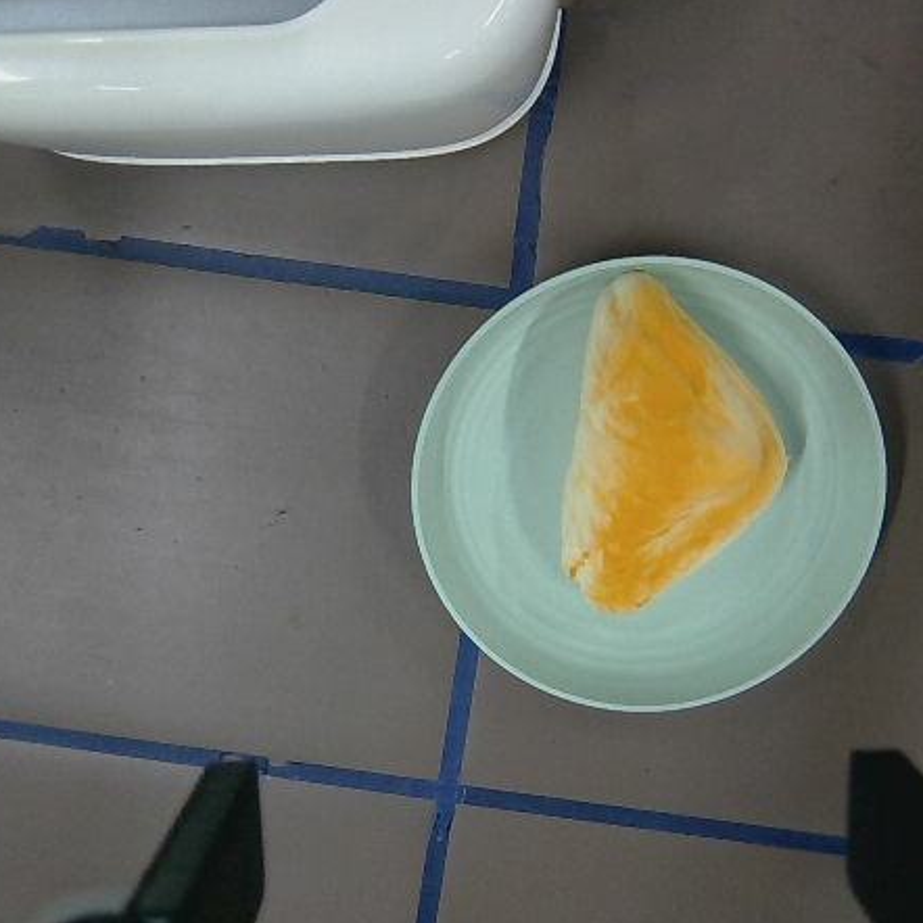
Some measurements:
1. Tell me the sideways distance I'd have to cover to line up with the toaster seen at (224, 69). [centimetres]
7.7 cm to the left
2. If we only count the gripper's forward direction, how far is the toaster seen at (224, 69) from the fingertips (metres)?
0.101 m
